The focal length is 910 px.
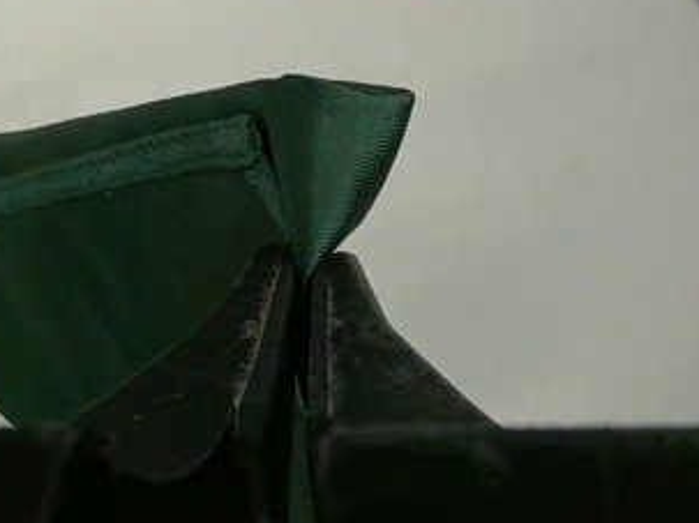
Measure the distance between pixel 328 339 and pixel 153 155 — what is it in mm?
70

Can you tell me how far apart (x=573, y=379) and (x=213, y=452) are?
1.691ft

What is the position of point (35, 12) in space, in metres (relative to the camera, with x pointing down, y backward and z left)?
(-0.134, -0.474, 0.170)

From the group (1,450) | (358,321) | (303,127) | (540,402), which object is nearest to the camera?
(1,450)

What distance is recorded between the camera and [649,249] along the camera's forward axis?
617mm

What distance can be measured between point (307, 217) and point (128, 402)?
58 millimetres

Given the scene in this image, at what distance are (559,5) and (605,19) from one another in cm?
4.2

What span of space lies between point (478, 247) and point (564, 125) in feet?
0.402

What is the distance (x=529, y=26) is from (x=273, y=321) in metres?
0.563

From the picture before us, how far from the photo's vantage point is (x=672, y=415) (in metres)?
0.586

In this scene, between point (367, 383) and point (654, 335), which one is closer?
point (367, 383)

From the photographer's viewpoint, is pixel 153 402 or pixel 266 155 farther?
pixel 266 155

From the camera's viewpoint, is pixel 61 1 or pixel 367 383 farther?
pixel 61 1

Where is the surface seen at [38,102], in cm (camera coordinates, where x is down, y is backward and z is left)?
(-8.3, -46.3, 16.3)

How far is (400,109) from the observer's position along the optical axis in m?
0.142

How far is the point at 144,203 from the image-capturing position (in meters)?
0.163

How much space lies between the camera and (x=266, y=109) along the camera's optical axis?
0.493 feet

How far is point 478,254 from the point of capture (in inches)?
21.93

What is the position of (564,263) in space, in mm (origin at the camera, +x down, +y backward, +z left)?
(1, -583, -138)

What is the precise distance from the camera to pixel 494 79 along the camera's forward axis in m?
0.600

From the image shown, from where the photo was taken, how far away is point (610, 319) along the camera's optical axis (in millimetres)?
586

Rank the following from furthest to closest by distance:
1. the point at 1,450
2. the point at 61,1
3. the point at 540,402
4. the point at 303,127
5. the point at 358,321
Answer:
the point at 540,402 → the point at 61,1 → the point at 303,127 → the point at 358,321 → the point at 1,450

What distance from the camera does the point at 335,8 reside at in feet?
1.837
